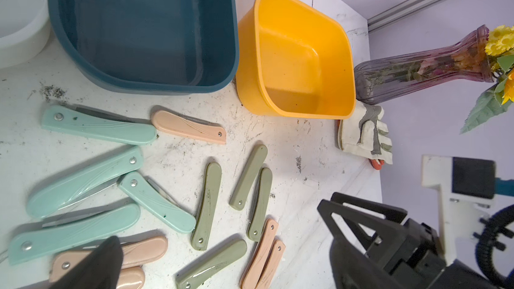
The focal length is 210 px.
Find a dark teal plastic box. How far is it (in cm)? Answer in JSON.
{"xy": [142, 7], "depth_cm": 23.9}
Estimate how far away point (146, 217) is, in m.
0.223
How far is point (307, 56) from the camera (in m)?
0.419
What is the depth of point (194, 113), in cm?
26.9
